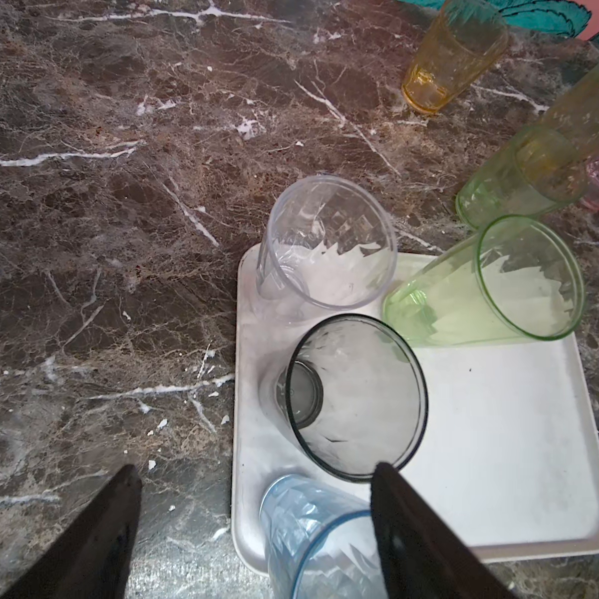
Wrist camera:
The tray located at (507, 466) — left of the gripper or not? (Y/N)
N
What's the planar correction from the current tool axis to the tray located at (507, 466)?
25.4 cm to the right, 21.1 cm down
